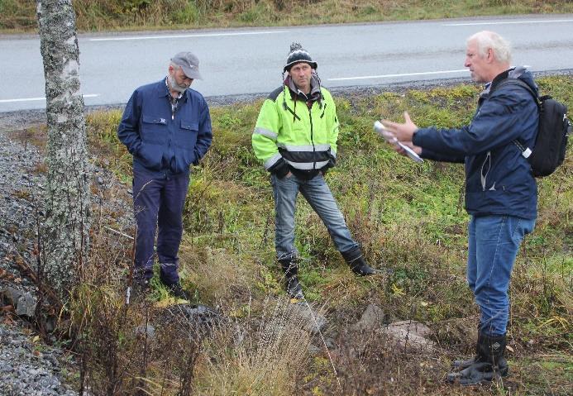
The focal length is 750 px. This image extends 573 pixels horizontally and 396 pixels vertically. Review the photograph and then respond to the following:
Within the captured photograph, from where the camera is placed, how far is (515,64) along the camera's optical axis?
40.7 ft

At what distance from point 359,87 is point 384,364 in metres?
6.83

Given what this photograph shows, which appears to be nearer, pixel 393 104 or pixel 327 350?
pixel 327 350

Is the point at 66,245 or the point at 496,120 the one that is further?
the point at 66,245

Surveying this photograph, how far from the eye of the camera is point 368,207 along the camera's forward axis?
7.28 m

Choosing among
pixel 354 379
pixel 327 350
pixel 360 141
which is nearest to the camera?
pixel 354 379

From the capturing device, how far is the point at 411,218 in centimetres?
769

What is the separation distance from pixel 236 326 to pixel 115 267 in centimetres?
122

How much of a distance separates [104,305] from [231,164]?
3.96 metres

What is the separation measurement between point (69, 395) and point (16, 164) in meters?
3.76

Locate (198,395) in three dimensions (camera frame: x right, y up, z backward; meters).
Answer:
(-0.47, -1.07, -4.04)

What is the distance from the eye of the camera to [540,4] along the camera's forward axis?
17.0m

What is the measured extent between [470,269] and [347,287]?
5.06 ft

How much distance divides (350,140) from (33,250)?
4.50 m

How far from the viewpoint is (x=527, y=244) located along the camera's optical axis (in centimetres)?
734

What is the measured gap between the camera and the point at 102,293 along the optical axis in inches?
182

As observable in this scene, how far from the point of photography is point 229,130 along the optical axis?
28.1ft

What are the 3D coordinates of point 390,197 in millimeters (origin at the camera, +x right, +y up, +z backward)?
(1142, 9, -8188)

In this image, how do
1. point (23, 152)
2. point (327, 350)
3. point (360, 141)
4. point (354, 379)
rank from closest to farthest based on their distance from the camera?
1. point (354, 379)
2. point (327, 350)
3. point (23, 152)
4. point (360, 141)

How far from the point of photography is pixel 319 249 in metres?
6.90

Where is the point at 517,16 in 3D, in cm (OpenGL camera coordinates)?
(498, 391, -1611)

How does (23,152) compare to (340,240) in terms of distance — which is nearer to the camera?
(340,240)

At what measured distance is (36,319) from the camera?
467cm
